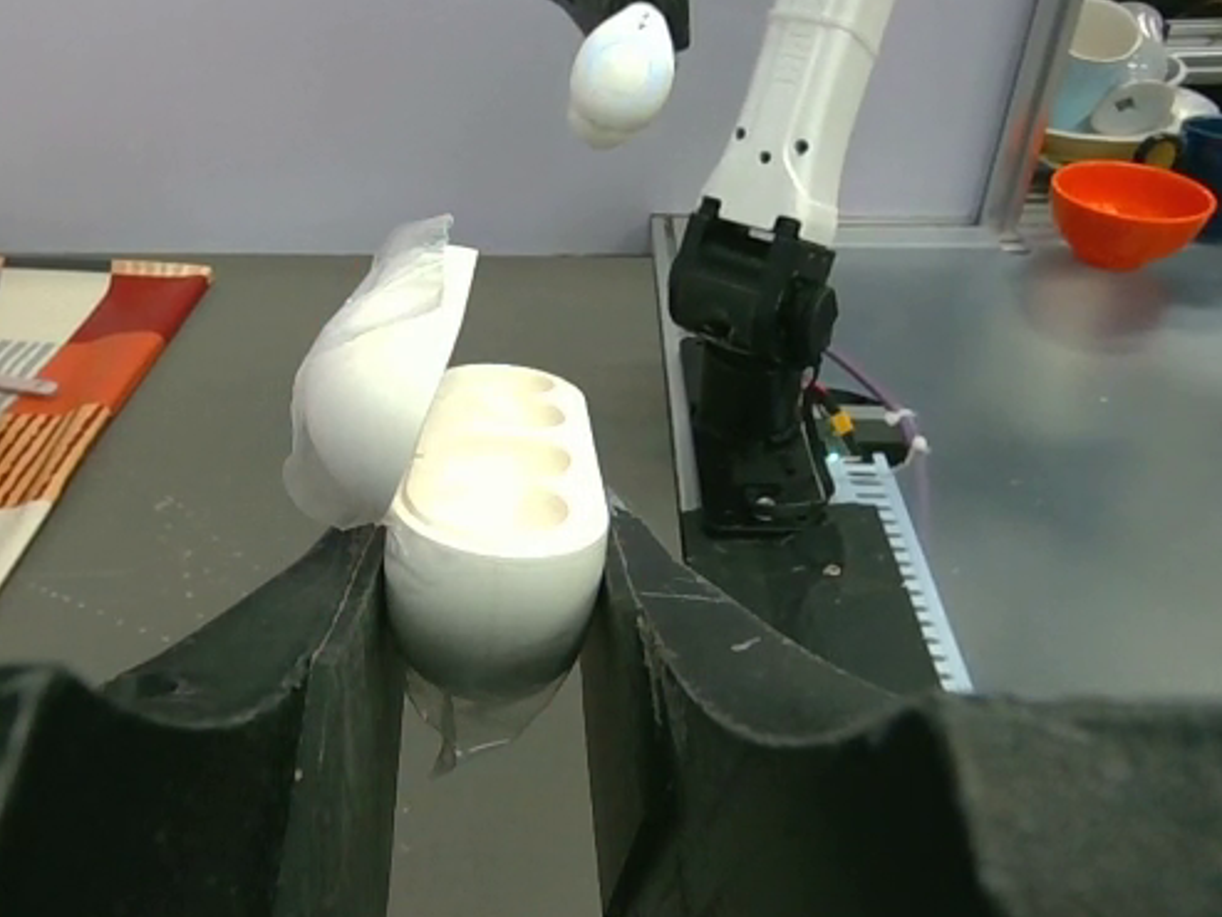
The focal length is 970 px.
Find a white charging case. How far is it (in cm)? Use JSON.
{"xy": [477, 464], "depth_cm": 11.1}
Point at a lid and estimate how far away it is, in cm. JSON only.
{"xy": [378, 363], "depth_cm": 10.1}
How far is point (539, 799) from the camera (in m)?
0.425
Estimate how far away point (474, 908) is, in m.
0.387
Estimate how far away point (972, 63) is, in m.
0.772
